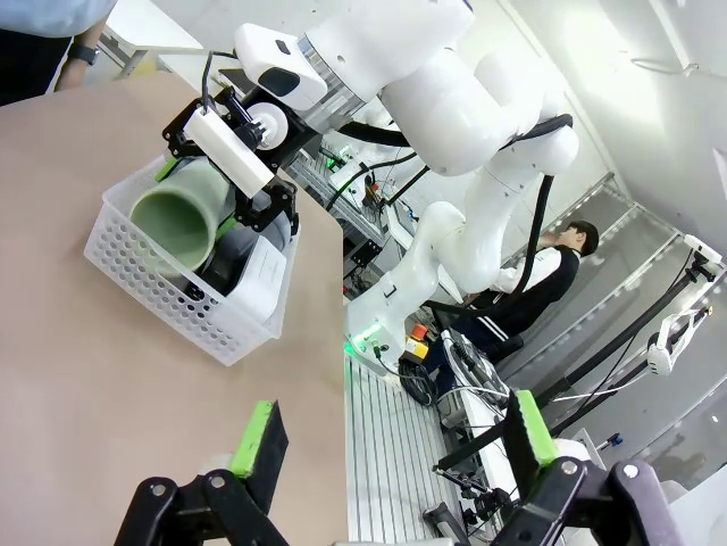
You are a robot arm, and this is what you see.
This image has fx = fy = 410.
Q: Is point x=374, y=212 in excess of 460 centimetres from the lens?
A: no
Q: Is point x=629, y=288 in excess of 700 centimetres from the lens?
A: no
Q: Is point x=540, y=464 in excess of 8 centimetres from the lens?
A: yes
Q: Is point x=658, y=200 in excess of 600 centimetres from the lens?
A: no
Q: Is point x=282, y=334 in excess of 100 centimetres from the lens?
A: no
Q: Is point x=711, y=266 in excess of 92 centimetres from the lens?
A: no
